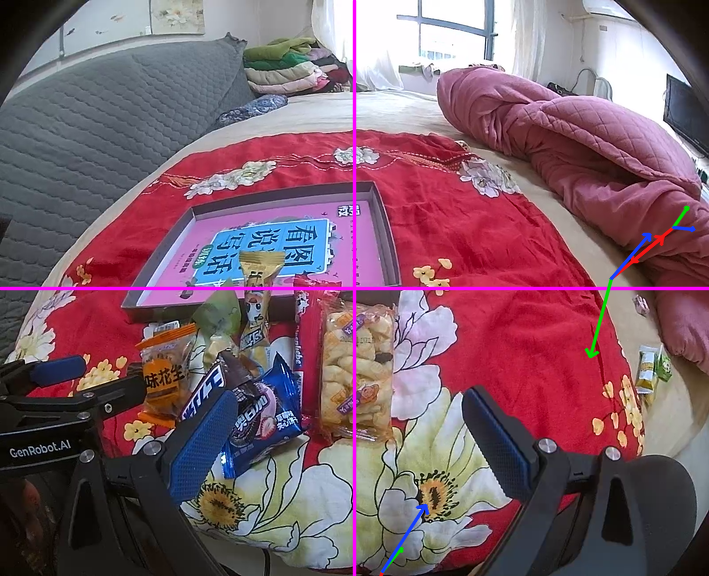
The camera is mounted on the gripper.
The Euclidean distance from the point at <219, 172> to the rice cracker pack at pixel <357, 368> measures 57.6 cm.
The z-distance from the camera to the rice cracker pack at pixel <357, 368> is 16.9 cm.
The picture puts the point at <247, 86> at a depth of 124.0 cm.
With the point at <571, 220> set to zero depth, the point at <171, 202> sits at 6.5 cm.
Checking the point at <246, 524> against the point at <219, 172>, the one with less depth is the point at <246, 524>.
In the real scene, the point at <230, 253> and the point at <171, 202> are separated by 29.9 cm, point to point.
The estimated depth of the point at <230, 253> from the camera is 31.6 cm.
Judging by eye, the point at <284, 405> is 16.2 cm from the camera.
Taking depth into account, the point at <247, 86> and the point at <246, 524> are 205.6 cm apart.
